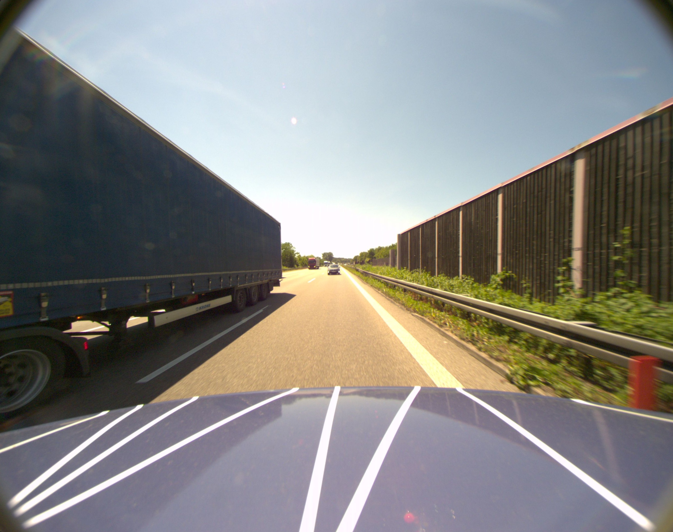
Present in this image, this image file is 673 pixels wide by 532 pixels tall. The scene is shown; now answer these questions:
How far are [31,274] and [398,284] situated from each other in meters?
9.77

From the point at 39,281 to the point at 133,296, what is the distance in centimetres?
121

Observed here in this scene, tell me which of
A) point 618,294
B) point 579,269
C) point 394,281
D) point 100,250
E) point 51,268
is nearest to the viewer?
point 51,268

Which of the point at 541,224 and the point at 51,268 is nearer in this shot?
the point at 51,268

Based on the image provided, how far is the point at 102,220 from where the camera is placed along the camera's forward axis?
3.33 metres

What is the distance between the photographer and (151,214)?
421cm

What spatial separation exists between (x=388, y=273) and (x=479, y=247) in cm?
811

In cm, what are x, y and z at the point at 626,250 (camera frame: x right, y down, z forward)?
(417, -27, 341)

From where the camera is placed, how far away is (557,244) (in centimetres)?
450

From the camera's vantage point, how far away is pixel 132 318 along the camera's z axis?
3853 mm

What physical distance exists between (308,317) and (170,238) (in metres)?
4.28

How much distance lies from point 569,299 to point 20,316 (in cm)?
760

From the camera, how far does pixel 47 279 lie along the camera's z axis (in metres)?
2.69

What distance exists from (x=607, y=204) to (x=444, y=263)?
5.73 meters

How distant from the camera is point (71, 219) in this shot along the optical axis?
293cm

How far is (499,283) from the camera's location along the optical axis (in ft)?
20.0

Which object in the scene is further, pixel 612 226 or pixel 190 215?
pixel 190 215

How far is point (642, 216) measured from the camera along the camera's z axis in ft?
10.5

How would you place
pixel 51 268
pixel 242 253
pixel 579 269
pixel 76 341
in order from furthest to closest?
1. pixel 242 253
2. pixel 579 269
3. pixel 76 341
4. pixel 51 268

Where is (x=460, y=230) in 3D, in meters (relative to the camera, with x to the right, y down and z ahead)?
(4.21, -1.30, 8.08)

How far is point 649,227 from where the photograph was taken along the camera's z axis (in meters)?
3.16

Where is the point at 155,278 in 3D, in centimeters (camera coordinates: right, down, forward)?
(-328, 17, 427)

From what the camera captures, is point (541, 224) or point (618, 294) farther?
point (541, 224)
